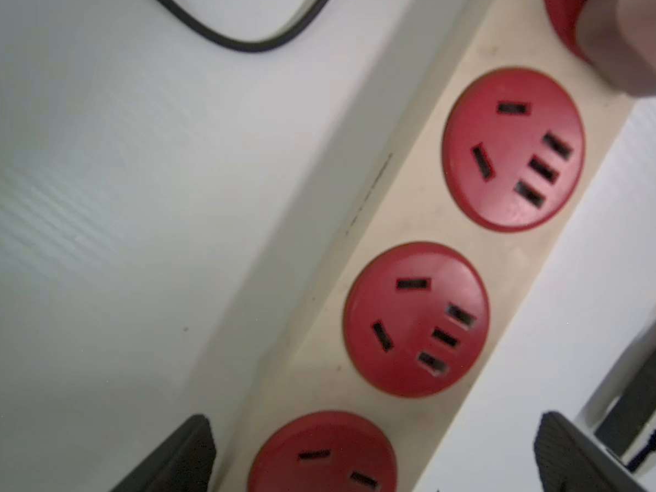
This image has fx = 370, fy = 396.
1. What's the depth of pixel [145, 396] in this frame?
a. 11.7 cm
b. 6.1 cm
a.
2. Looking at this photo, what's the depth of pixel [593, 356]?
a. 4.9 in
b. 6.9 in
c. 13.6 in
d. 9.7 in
a.
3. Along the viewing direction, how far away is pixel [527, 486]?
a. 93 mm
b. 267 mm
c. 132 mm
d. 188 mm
c.
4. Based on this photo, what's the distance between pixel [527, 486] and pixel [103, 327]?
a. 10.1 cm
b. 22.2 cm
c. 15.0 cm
c.
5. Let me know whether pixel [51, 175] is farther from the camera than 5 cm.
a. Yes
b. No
a.
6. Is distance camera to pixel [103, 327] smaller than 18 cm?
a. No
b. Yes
b.
